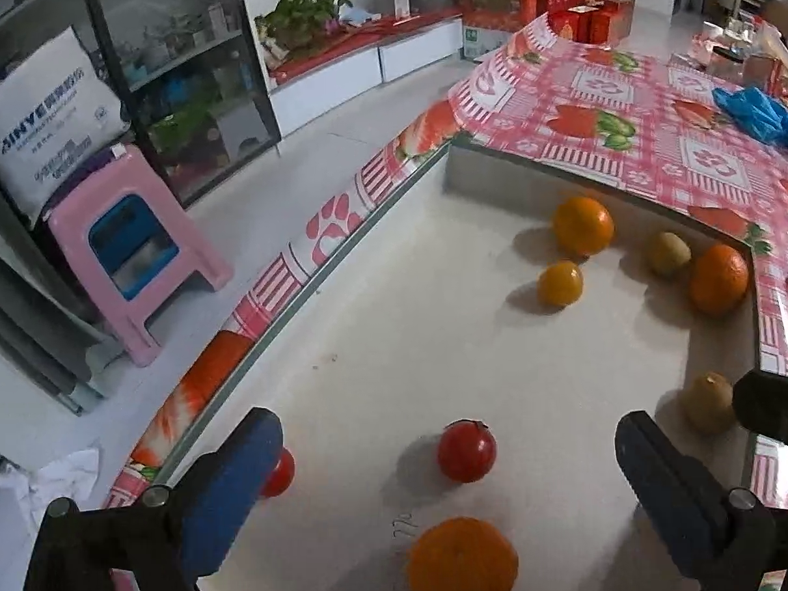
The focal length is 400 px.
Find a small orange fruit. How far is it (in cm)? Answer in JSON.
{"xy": [560, 283], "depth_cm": 20.0}
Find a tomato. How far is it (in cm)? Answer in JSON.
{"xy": [466, 451], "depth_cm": 14.1}
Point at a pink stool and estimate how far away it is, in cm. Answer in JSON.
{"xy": [130, 255], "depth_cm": 96.3}
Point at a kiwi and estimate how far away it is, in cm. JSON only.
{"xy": [667, 253], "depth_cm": 20.8}
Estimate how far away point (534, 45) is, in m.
0.46
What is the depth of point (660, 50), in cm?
222.4
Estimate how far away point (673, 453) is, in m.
0.08
